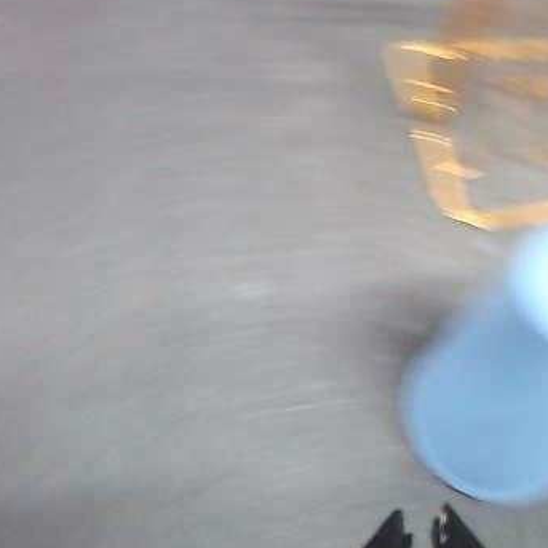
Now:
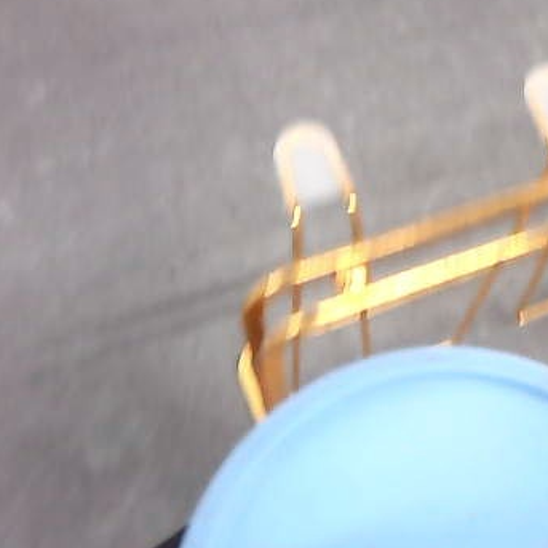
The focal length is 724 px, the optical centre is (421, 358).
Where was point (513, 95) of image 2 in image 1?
out of view
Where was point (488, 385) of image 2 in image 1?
moved
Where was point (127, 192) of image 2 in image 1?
out of view
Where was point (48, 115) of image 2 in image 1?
out of view
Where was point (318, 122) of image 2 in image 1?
out of view
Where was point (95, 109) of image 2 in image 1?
out of view
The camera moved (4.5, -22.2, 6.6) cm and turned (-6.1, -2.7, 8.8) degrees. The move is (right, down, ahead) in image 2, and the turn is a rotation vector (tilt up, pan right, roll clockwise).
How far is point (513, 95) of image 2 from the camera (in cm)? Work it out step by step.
Match in image 1: out of view, so can't triangulate
Depth by eye ≈ 42.5 cm
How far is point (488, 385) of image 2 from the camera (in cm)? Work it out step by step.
Match in image 1: it moved, so can't triangulate
Depth by eye ≈ 8.2 cm
